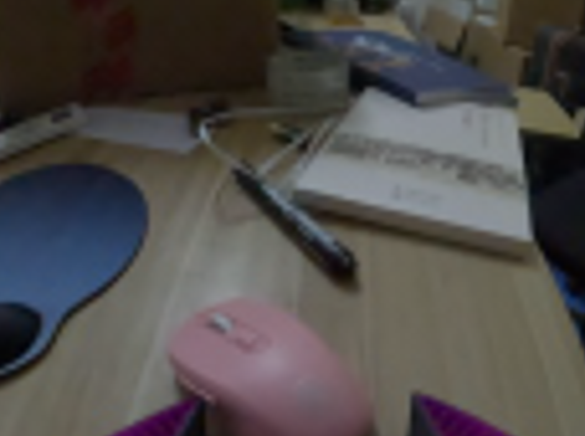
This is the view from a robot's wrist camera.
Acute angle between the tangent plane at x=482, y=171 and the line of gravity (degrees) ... 90
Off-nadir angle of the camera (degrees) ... 53
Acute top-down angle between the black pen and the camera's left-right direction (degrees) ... 56
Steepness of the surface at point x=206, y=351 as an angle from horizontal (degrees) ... 13
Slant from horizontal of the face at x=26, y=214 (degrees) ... 0
